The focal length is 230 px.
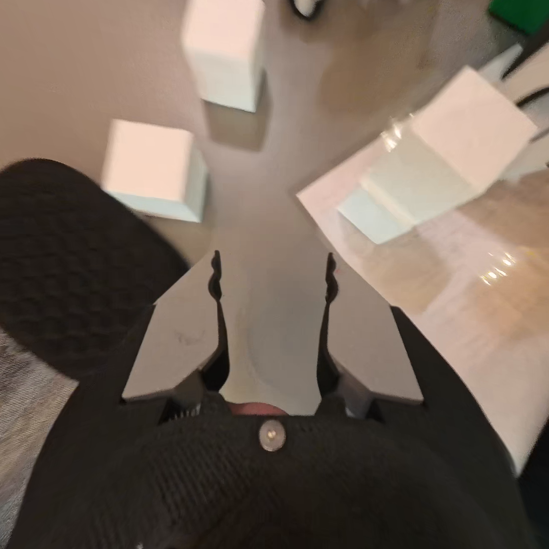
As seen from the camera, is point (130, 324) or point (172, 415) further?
point (130, 324)

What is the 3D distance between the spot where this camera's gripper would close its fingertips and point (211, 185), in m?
0.101

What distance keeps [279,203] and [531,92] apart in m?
0.185

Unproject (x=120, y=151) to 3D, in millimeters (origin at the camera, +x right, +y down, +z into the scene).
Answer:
(-101, -81, 152)

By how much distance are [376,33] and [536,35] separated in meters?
0.135

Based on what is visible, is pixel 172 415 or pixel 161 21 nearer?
pixel 172 415

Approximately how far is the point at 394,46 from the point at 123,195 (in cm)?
28.6

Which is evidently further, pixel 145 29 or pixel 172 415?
pixel 145 29

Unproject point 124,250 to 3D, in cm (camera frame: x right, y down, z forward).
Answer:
(-11.6, -1.8, 17.8)

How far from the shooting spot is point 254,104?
0.204 meters

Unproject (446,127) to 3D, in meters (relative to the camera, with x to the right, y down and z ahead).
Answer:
(0.085, -0.072, 0.114)

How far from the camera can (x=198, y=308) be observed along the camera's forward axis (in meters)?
0.089

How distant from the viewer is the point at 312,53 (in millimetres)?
219

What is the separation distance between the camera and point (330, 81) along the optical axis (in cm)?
21.9

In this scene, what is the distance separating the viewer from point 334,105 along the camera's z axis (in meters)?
0.217

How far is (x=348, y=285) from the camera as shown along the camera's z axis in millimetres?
102

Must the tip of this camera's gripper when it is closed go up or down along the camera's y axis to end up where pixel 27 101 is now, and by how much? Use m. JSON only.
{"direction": "up", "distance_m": 0.134}

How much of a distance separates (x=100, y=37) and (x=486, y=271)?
0.402 metres

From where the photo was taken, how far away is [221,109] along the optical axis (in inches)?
8.26

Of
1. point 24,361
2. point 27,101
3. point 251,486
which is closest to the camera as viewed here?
point 251,486

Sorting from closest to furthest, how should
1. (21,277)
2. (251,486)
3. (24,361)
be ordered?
(251,486) → (21,277) → (24,361)

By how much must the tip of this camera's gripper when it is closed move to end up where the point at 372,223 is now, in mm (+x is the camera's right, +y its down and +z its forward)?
(80, -26, 35)

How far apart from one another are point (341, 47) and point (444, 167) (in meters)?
0.197

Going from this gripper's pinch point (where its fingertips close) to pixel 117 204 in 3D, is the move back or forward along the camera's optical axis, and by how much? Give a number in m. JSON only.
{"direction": "forward", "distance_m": 0.034}

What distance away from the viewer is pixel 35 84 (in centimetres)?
19.9

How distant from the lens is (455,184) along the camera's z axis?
11.9cm

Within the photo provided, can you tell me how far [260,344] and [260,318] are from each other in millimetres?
22
